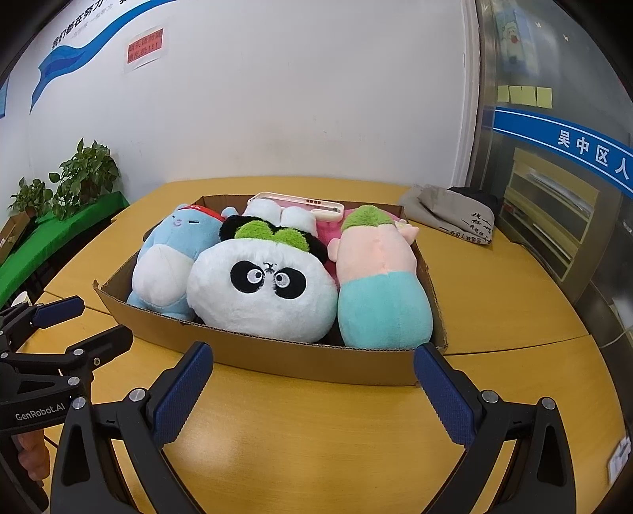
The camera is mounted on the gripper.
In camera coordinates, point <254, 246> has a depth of twenty-five centimetres.
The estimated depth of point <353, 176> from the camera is ninety-two centimetres.
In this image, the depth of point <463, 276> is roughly forty-three centimetres.
